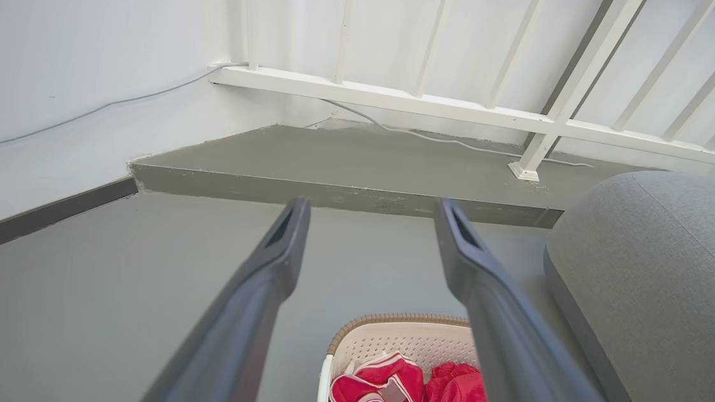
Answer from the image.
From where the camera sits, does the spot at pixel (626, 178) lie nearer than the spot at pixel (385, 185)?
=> Yes
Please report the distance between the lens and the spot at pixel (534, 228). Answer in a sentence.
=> Looking through the camera, the spot at pixel (534, 228) is about 855 millimeters away.
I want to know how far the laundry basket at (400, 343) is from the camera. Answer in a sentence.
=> The laundry basket at (400, 343) has a depth from the camera of 470 millimeters.
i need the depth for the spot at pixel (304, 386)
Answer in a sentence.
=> From where the picture was taken, the spot at pixel (304, 386) is about 477 millimeters away.
